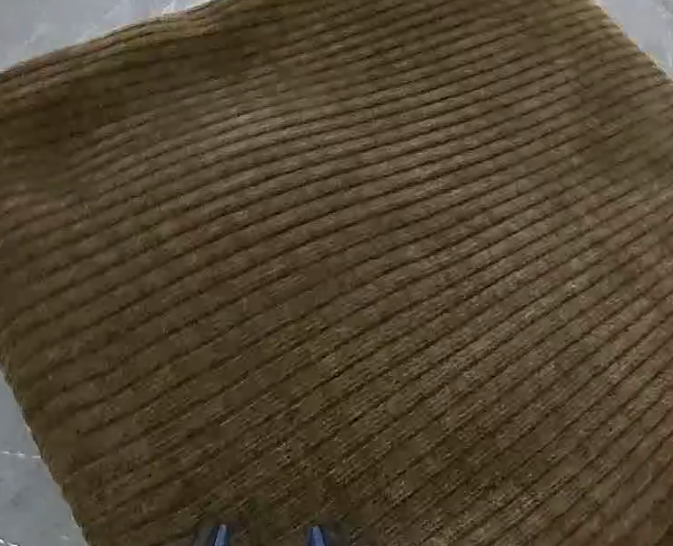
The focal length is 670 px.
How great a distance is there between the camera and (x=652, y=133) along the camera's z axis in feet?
0.825

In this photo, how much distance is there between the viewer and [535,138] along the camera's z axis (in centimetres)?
23.2

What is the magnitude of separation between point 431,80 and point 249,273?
11.4 centimetres

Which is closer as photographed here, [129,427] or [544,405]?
[129,427]

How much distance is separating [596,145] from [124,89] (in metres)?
0.169

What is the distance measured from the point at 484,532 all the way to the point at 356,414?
4.2 centimetres

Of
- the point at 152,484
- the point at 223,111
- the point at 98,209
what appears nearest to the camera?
the point at 152,484

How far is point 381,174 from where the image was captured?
0.662 feet

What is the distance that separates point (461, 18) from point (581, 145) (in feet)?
0.231

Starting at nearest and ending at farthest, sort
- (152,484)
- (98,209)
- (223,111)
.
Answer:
(152,484), (98,209), (223,111)

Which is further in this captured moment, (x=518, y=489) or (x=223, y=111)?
(x=223, y=111)

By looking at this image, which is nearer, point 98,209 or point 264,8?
point 98,209

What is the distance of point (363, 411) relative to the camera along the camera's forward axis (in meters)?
0.156

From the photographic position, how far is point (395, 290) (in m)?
0.176

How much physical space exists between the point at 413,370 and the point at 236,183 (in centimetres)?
6.9

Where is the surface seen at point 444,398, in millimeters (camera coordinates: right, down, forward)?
(27, 31, 162)

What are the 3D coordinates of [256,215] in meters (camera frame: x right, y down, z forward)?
(-0.021, -0.015, 0.175)

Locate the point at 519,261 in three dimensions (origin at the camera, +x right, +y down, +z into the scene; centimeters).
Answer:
(5.4, -0.4, 19.4)

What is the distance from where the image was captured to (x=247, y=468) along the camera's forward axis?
0.143m

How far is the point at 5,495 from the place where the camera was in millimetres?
178

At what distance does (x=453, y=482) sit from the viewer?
0.496 feet

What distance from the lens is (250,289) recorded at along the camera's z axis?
164 mm
